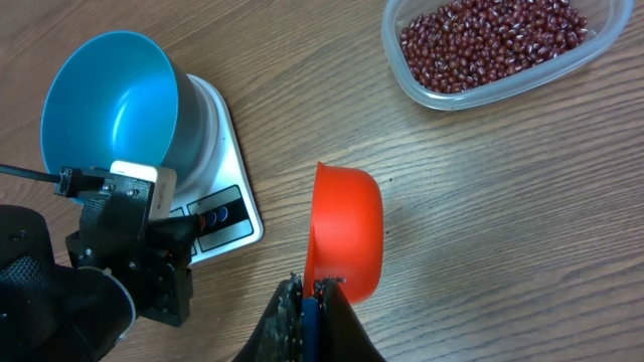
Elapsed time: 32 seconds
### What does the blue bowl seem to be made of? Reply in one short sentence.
The blue bowl seems to be made of plastic.

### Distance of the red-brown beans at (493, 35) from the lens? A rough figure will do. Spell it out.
twenty-six centimetres

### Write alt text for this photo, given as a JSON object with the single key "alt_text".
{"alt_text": "A gripper holds a red scoop over a wooden surface, with a blue bowl on a white scale and a clear container of dark red beans nearby."}

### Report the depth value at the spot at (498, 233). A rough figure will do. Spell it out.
twenty-nine centimetres

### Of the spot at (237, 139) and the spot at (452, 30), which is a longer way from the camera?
the spot at (237, 139)

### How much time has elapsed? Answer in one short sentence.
The elapsed time is 32 seconds.

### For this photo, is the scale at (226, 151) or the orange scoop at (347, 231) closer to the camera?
the orange scoop

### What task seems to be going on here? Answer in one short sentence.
Someone or a robot seems to be scooping beans to weigh them in a bowl on a scale.

